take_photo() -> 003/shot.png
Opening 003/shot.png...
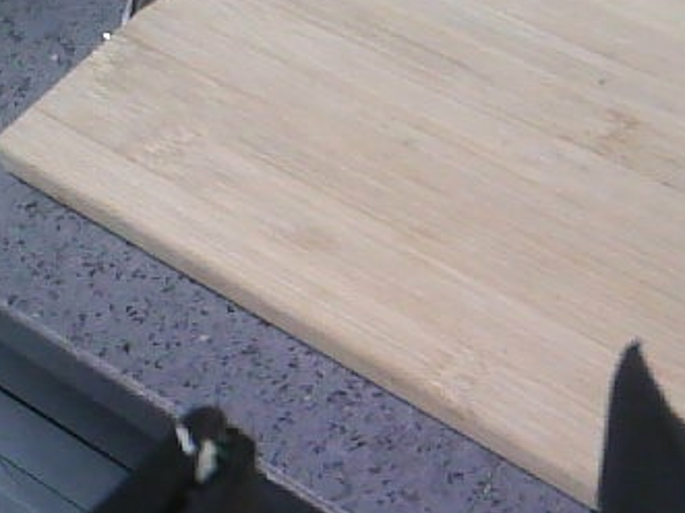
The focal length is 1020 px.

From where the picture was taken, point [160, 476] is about 96 mm away.
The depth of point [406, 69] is 377 mm.
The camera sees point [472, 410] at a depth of 305 mm.
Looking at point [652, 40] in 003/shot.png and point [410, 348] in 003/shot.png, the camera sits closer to point [410, 348] in 003/shot.png.
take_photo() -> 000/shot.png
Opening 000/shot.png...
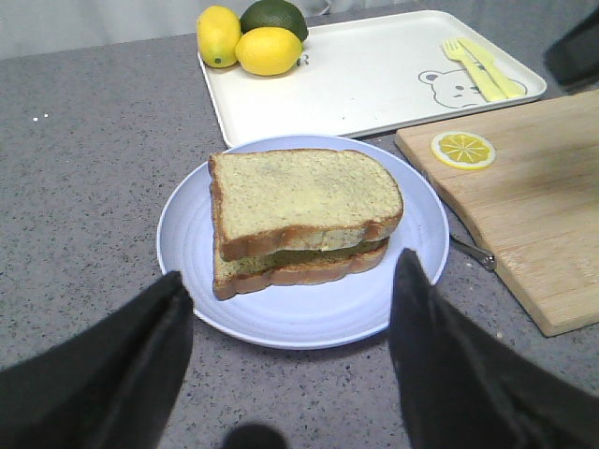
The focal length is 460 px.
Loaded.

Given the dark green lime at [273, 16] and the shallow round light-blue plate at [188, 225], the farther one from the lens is the dark green lime.
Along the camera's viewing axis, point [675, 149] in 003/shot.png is 351 mm out.
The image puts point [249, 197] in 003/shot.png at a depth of 349 mm.
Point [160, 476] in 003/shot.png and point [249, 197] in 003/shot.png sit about 256 mm from each other.
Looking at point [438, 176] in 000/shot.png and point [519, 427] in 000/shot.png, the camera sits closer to point [519, 427] in 000/shot.png.
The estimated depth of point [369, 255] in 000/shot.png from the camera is 343 mm.
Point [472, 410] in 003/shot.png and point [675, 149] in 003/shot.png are 123 mm apart.
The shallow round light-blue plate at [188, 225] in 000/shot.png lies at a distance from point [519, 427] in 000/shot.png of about 338 mm.
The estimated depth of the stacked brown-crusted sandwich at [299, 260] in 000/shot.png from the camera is 339 mm.
